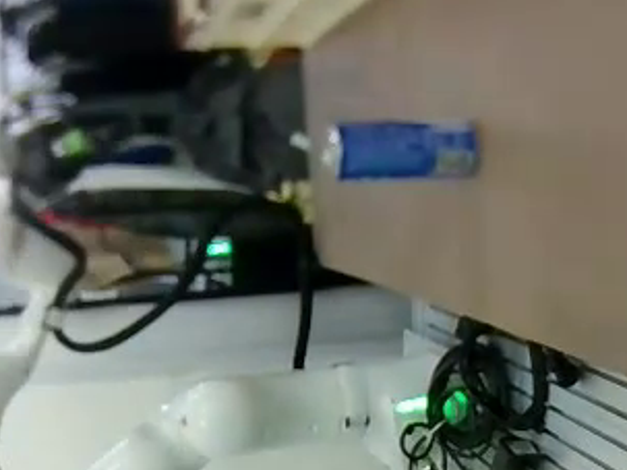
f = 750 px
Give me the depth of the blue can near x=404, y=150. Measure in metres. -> About 0.634 meters.
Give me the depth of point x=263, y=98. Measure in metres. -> About 1.609 meters.
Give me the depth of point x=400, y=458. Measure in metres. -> About 0.947 meters.
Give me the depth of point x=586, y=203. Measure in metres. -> About 0.506 meters.
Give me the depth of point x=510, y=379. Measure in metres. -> About 0.862 meters.
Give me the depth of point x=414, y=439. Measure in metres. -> About 0.935 meters.
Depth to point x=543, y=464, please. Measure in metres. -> About 0.782 meters.
